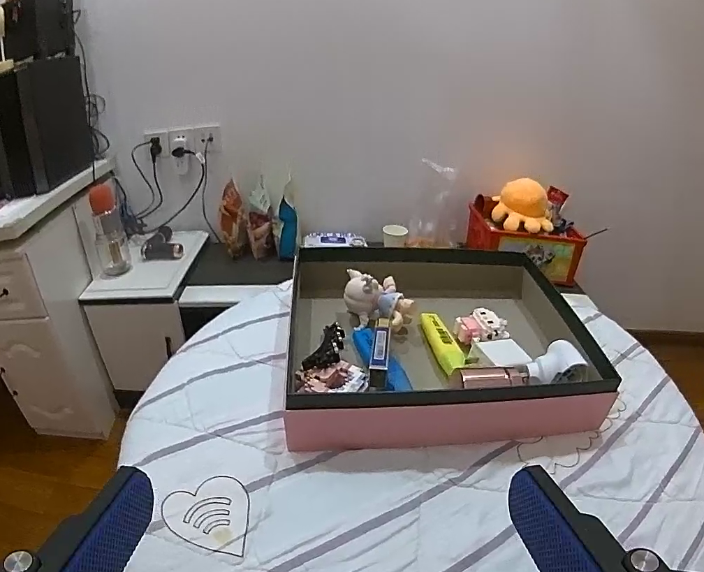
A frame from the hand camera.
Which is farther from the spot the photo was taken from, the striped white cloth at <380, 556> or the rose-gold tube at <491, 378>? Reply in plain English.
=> The farther one is the rose-gold tube.
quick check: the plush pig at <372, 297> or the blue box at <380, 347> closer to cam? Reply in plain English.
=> Going with the blue box.
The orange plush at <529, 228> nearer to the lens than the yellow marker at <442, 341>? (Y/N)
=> N
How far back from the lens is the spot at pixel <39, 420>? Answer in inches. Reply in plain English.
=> It's 41.5 inches away.
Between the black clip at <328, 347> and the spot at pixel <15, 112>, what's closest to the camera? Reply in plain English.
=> The black clip at <328, 347> is closer to the camera.
